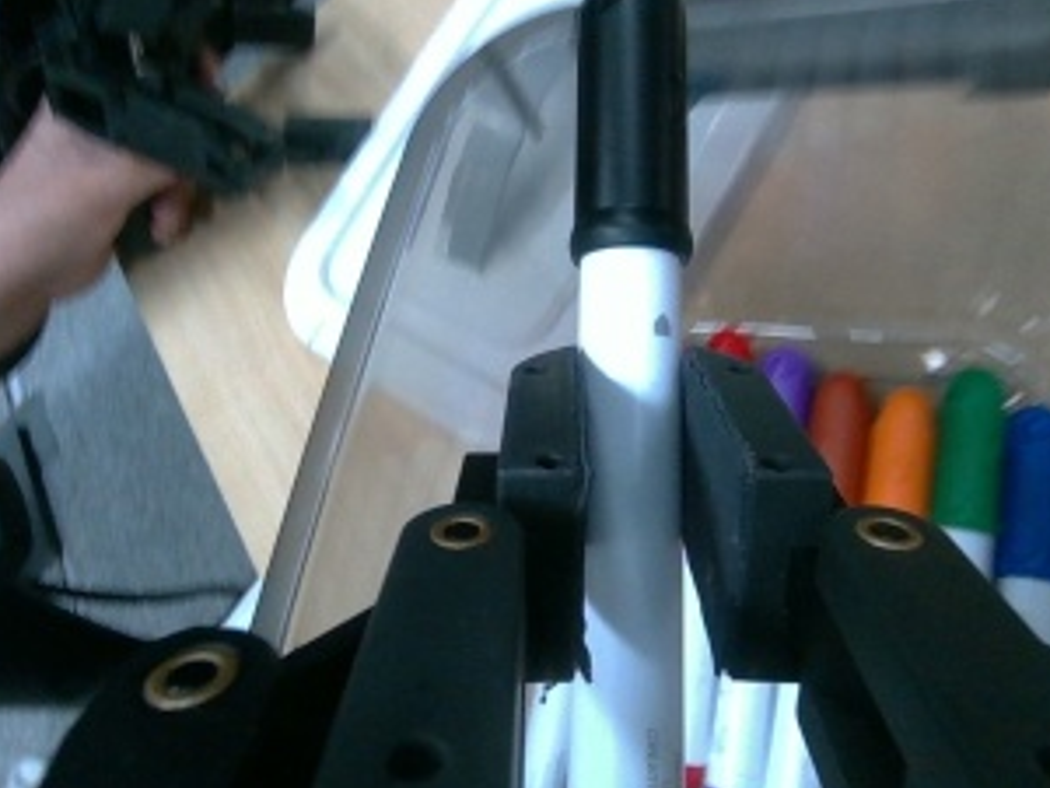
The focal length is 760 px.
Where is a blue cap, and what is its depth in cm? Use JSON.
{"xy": [1037, 488], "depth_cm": 19.6}
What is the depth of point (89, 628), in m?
0.485
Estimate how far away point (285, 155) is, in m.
0.329
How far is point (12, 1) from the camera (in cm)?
31.0
